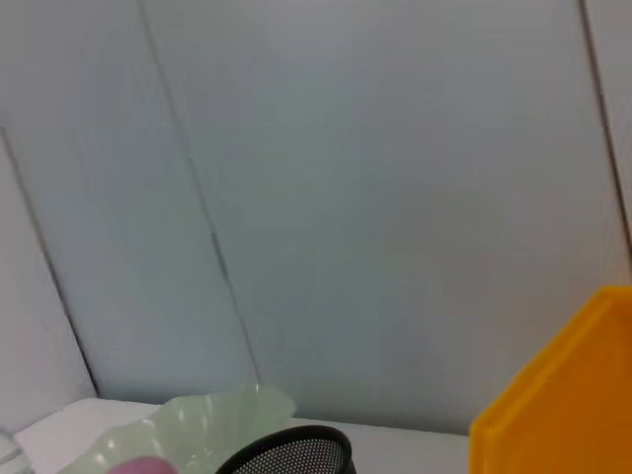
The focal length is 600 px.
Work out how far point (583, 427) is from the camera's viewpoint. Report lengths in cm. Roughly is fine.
35cm
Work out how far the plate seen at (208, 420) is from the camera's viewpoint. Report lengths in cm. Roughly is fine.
61cm
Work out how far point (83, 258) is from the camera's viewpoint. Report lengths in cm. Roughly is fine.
84cm
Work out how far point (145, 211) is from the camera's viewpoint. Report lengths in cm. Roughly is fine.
71cm
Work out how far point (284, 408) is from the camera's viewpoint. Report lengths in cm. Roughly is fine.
53cm
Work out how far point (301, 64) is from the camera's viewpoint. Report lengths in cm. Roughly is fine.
51cm
